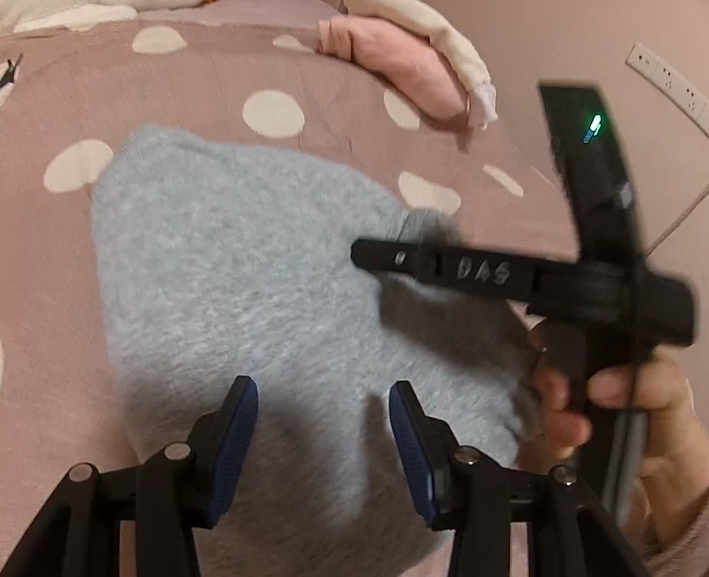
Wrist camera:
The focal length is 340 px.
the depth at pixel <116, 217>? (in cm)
approximately 13.4 cm
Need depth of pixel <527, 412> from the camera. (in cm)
approximately 16.4 cm
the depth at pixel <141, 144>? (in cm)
approximately 16.3 cm
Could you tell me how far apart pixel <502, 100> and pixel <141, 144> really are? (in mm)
approximately 1093 mm
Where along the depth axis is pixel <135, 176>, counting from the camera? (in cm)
approximately 15.0 cm
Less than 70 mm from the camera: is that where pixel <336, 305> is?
nope
